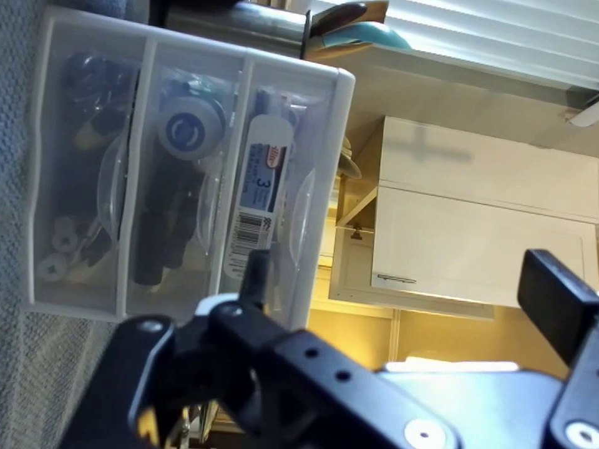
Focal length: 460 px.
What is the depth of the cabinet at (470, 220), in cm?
192.6
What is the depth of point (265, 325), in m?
0.109
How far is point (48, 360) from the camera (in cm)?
31.9
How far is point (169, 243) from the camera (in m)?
0.273
